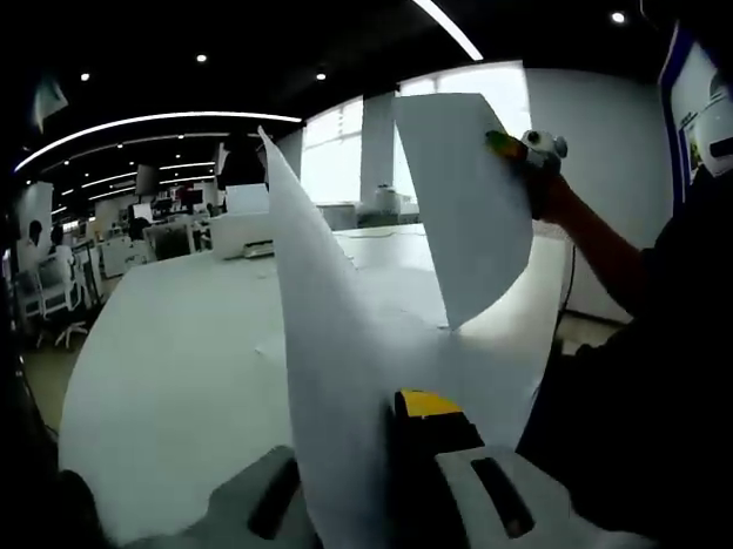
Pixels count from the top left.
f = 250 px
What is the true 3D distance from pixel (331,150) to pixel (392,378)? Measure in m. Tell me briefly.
approx 4.26 meters
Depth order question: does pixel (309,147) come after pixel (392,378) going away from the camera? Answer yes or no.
Yes.
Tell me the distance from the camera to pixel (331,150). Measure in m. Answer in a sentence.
Pixel (331,150) sits about 3.82 meters away.
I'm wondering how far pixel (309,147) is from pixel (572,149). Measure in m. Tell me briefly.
roughly 4.28 meters
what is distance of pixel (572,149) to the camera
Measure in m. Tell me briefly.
Depth: 1.50 meters.
